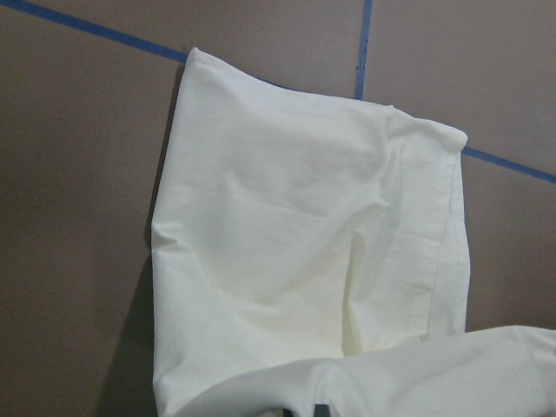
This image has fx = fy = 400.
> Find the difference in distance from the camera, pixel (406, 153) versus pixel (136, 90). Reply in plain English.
7.6 cm behind.
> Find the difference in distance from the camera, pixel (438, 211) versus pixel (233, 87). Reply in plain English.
6.4 cm behind.
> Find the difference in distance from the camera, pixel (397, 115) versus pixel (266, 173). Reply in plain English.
7.1 cm behind.
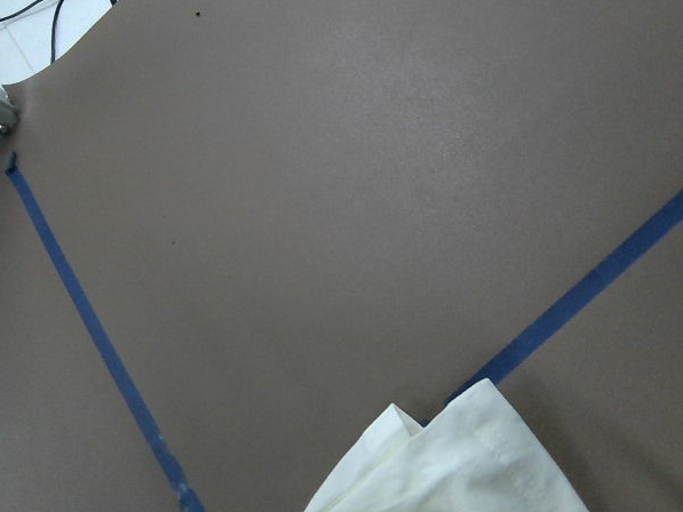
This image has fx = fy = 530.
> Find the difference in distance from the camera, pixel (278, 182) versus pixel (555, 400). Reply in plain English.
8.6 cm behind.
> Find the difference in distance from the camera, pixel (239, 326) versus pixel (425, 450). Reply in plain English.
7.2 cm behind.
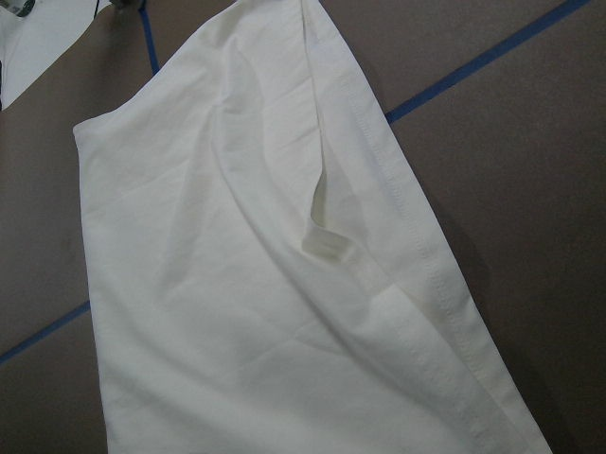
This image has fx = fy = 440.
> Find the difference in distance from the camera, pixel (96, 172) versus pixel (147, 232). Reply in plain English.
7.4 cm behind.
